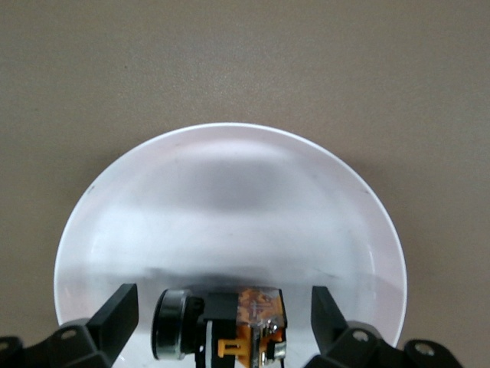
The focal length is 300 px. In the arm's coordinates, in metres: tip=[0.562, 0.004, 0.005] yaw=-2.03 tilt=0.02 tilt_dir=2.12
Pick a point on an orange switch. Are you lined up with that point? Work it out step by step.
Orange switch: pixel (243, 347)
Spot straight below the gripper: (227, 293)
Gap right in the picture ≈ 0.009 m
Gap up in the picture ≈ -0.009 m
Picture right, in the arm's axes = (cos(yaw), sin(yaw)) = (cos(-2.03), sin(-2.03)) = (-0.443, -0.896)
Picture up, in the arm's axes = (-sin(yaw), cos(yaw)) = (0.896, -0.443)
Move = gap right × picture right + gap up × picture up = 0.009 × (-0.443, -0.896) + (-0.009) × (0.896, -0.443) = (-0.012, -0.004) m
New position = tip + move = (0.562, 0.004) + (-0.012, -0.004) = (0.550, 0.000) m
Length of the move = √((-0.012)² + (-0.004)²) = 0.013 m
Lined up (within 0.02 m)? 0.013 < 0.02, so yes
